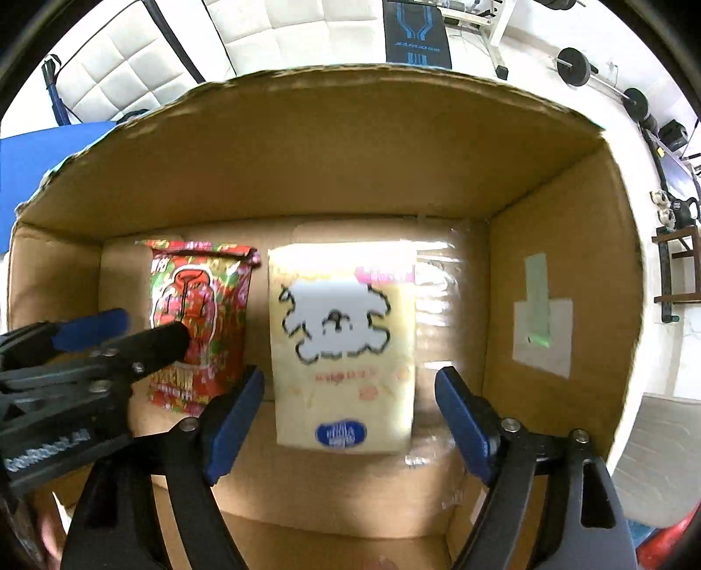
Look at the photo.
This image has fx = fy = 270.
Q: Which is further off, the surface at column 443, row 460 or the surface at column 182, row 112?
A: surface at column 443, row 460
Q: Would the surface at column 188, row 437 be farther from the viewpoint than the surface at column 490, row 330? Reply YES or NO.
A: NO
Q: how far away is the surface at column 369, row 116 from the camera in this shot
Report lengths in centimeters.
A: 6.6
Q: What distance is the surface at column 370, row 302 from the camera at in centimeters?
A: 9.9
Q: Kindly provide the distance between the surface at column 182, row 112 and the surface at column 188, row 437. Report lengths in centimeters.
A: 9.9
